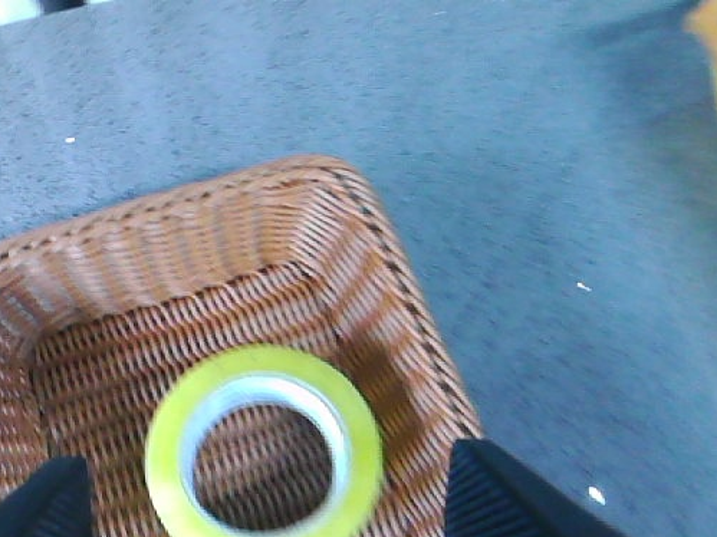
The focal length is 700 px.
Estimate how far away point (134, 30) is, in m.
0.522
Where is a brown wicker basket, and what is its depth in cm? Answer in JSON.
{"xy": [58, 333], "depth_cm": 41.3}
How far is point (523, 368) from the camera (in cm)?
42.6
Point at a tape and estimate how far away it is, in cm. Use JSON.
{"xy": [255, 374], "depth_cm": 35.8}
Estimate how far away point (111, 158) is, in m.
0.479
